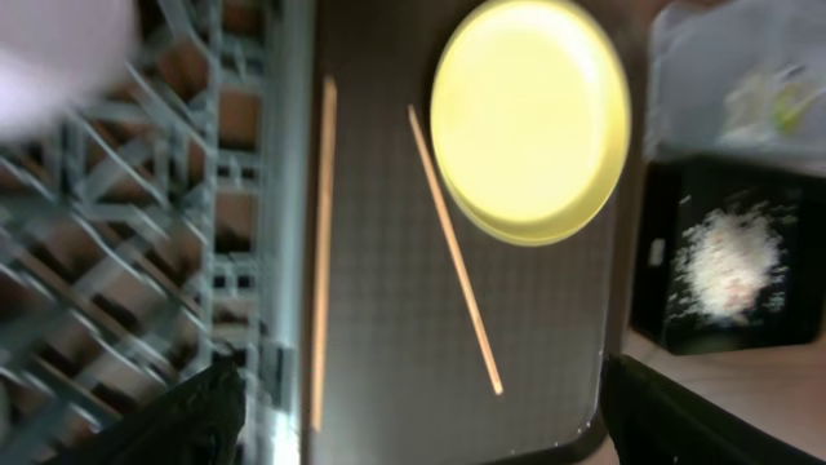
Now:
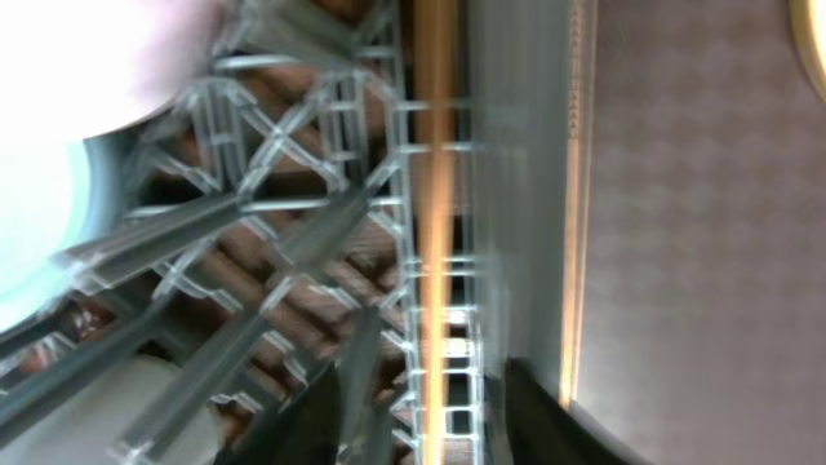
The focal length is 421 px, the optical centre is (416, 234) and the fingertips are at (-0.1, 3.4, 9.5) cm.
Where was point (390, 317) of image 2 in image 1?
[188, 304]
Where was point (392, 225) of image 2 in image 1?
[200, 234]
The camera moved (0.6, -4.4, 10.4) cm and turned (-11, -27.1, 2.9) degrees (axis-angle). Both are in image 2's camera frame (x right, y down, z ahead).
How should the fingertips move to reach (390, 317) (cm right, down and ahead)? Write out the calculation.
Same point in image 1: (188, 304)
Lens distortion: small
Corrected for the turn = (188, 304) rotated by (11, 27.1, -2.9) degrees = (409, 223)
Parallax in y = 223 − 317 = -94 px
Pixels from centre = 223 − 234 = -11 px
Depth = (focal length × move down − pixels from centre × move ahead) / parallax = (421 × (-4.4) − (-11) × 10.4) / (-94) = (-1852.4 − (-114.4)) / (-94) = -1738 / (-94) = 18.5 cm
Right of the camera = (x − centre x) × depth / focal length = (390 − 416) × 18.5 / 421 = -1.1 cm
Down from the camera = (y − centre y) × depth / focal length = (317 − 234) × 18.5 / 421 = 3.6 cm
Offset = (right, down, depth) − fingertips = (-1.1, 3.6, 18.5) − (-0.1, 3.4, 9.5) = (-1.0, 0.2, 9.0) cm
Between the fingers? no
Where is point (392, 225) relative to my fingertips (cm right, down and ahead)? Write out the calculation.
Same point in image 1: (200, 234)
Lens distortion: small
Corrected for the turn = (200, 234) rotated by (11, 27.1, -2.9) degrees = (413, 160)
Parallax in y = 160 − 225 = -65 px
Pixels from centre = 160 − 234 = -74 px
Depth = (focal length × move down − pixels from centre × move ahead) / parallax = (421 × (-4.4) − (-74) × 10.4) / (-65) = (-1852.4 − (-769.6)) / (-65) = -1082.8 / (-65) = 16.7 cm
Right of the camera = (x − centre x) × depth / focal length = (392 − 416) × 16.7 / 421 = -1.0 cm
Down from the camera = (y − centre y) × depth / focal length = (225 − 234) × 16.7 / 421 = -0.4 cm
Offset = (right, down, depth) − fingertips = (-1.0, -0.4, 16.7) − (-0.1, 3.4, 9.5) = (-0.9, -3.8, 7.2) cm
Between the fingers? no
